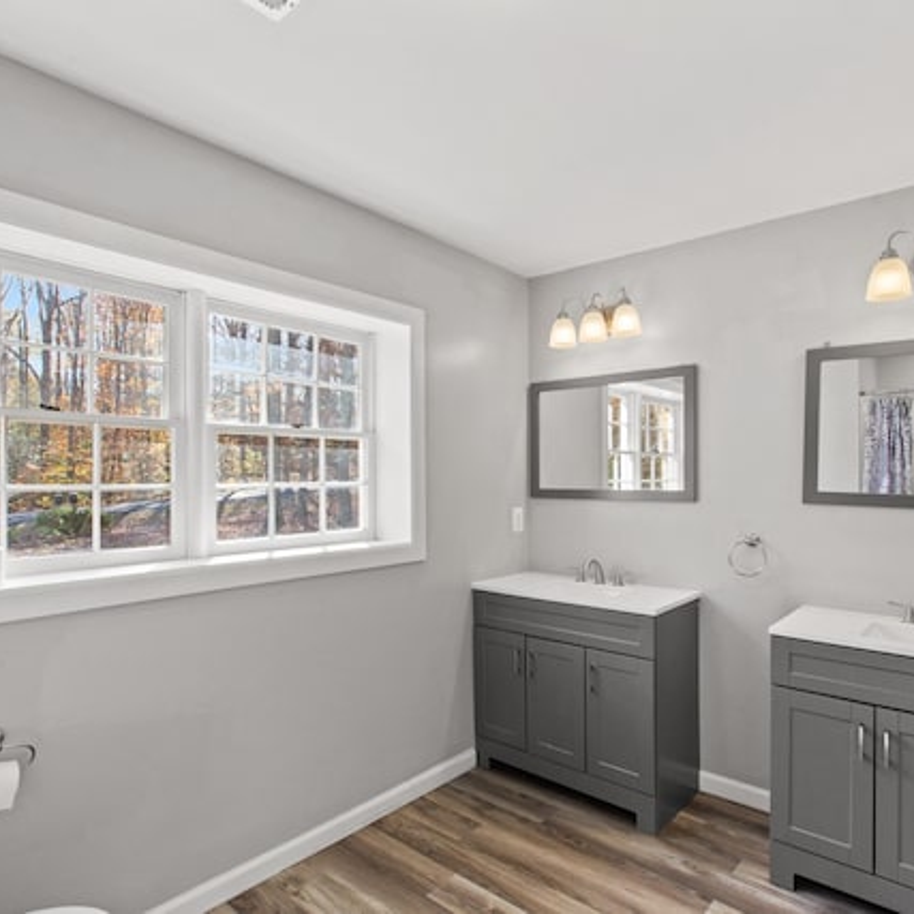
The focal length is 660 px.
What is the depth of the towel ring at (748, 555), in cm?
284.6
